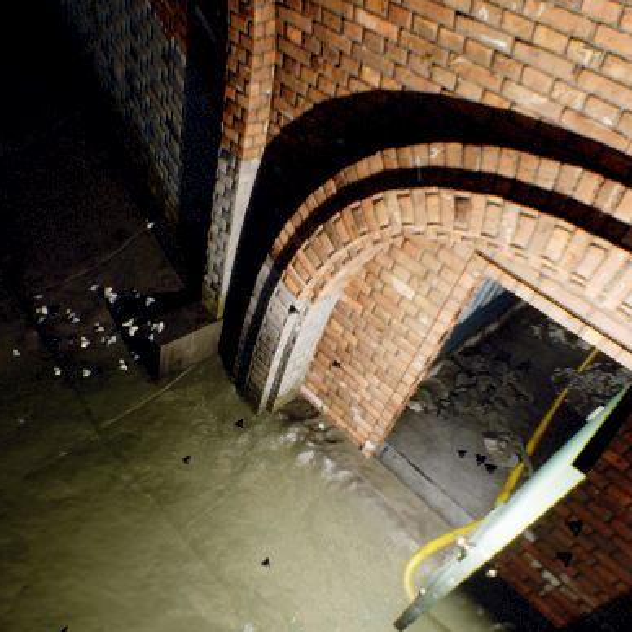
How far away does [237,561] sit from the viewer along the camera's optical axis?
13.0 feet

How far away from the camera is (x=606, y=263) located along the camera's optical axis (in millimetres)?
2487

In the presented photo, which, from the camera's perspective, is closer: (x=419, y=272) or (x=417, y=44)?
(x=417, y=44)

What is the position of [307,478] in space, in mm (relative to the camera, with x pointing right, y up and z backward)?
(-90, -1454, -4489)

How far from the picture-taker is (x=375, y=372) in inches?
170

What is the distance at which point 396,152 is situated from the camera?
3068 mm

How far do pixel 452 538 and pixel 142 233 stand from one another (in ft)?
13.4

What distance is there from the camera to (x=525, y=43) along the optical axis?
2444mm

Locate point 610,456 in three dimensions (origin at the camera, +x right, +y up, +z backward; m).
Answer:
(1.80, -0.89, -3.26)

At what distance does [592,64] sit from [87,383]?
4.30m

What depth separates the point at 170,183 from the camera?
5.08m

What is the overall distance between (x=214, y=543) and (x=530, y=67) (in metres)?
3.74

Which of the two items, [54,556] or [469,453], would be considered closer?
[54,556]

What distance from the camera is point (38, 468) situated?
13.8 ft

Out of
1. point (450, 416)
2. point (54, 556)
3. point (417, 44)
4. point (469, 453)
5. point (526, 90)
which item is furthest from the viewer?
point (450, 416)

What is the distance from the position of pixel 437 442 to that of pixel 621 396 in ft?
8.10

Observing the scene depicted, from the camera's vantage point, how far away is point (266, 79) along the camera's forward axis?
3707mm

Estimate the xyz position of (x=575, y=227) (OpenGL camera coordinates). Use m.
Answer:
(1.17, 0.38, -2.53)

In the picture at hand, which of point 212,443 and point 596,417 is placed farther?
point 212,443

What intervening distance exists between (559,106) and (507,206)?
45 centimetres

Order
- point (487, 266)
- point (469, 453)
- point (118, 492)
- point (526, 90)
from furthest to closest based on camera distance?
point (469, 453) → point (118, 492) → point (487, 266) → point (526, 90)

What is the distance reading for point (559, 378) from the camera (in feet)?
20.9

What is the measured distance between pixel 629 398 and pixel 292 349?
7.73 ft
